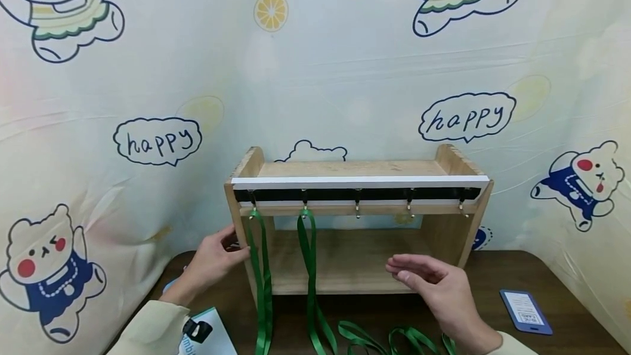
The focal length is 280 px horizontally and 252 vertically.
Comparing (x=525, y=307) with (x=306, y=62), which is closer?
(x=306, y=62)

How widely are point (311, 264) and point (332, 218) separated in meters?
0.28

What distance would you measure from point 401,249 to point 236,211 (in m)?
0.41

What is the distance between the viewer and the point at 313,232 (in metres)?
0.44

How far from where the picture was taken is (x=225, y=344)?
1.802 ft

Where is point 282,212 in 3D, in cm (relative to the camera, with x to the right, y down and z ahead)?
(-5.4, 6.4, 45.8)

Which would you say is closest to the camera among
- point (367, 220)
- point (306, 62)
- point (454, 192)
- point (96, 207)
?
point (454, 192)

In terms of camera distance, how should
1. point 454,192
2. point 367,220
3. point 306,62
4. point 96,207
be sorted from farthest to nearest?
point 367,220 > point 96,207 > point 306,62 > point 454,192

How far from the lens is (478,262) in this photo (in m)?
0.80

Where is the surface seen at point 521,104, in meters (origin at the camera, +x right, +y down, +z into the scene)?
(0.402, -0.158, 0.533)

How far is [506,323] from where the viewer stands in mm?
571

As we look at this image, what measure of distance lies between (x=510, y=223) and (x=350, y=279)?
484 millimetres

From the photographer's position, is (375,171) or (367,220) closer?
(375,171)

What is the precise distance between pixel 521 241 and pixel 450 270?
0.57 metres

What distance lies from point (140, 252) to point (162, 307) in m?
0.37

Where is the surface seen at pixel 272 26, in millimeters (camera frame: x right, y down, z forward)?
(-74, -291, 501)

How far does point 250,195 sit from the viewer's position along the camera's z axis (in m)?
0.42

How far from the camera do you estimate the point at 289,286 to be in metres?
0.55

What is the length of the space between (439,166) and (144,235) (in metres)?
0.70

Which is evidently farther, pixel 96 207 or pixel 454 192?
pixel 96 207

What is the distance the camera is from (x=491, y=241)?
0.75 m

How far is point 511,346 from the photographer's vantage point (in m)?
0.32

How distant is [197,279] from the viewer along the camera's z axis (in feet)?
1.39
